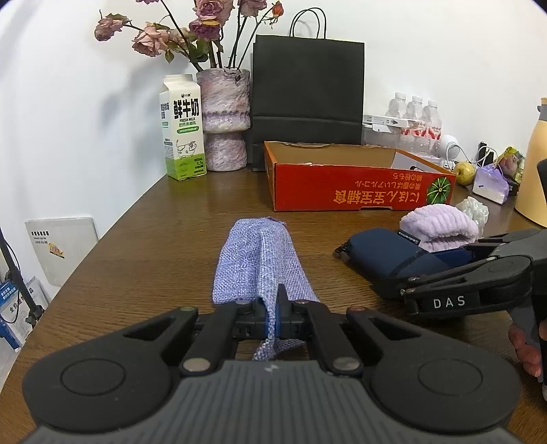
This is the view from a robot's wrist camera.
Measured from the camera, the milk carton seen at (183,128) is forty-eight centimetres away.
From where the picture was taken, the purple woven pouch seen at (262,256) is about sixteen centimetres away.
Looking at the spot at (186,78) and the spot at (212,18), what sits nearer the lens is the spot at (212,18).
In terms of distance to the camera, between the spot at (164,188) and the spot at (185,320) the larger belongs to the spot at (164,188).
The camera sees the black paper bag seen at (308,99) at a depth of fifty-two centimetres.
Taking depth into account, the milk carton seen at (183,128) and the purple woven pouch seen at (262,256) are forty-three centimetres apart.
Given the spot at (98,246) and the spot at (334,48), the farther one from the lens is the spot at (334,48).
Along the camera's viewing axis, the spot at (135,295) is twenty-one centimetres out.
